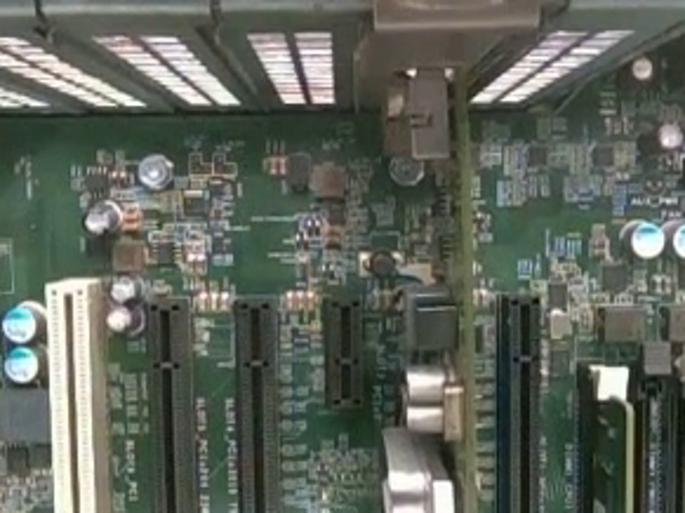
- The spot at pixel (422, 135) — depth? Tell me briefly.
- Somewhere near 15.6 cm.
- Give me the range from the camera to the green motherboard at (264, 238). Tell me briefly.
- The depth is 21.9 cm.
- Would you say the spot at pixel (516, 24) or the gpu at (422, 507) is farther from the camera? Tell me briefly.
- Probably the gpu at (422, 507).
